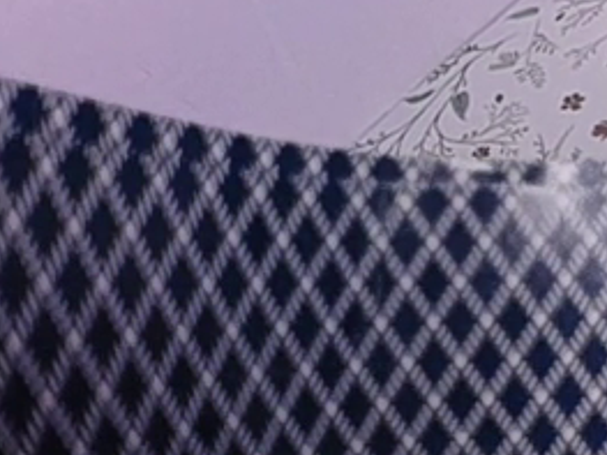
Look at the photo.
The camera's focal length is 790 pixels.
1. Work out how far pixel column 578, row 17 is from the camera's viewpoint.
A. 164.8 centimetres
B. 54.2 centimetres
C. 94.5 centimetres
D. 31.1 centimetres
B
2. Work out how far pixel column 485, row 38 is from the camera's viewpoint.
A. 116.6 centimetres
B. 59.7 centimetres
B
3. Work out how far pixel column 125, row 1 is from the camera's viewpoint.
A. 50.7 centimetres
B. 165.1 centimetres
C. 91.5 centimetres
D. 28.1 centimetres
A
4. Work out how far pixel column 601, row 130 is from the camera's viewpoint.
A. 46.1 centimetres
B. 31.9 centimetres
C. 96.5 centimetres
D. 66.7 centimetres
A
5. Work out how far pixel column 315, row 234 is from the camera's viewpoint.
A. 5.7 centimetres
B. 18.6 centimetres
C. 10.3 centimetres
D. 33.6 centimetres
A
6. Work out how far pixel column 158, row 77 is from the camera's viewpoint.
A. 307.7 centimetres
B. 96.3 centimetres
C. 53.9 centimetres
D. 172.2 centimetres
C
